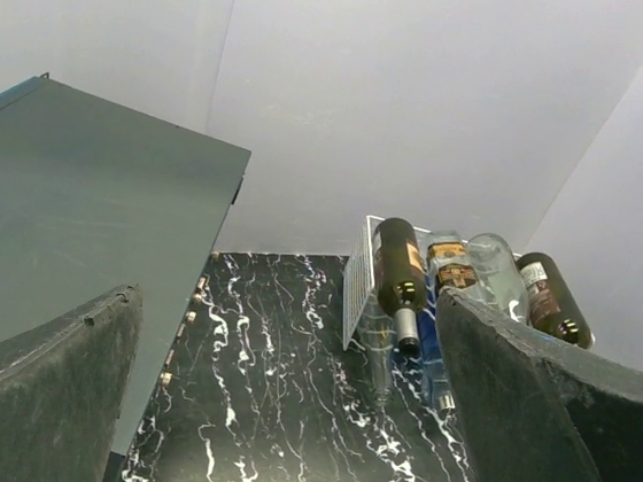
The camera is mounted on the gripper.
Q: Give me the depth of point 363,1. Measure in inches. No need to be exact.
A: 30 in
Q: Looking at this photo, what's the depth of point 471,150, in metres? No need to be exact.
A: 1.00 m
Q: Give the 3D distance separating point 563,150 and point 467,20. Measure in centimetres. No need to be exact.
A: 40 cm
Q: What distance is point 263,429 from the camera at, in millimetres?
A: 667 mm
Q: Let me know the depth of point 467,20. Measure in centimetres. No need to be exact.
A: 82 cm
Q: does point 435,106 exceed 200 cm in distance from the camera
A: no
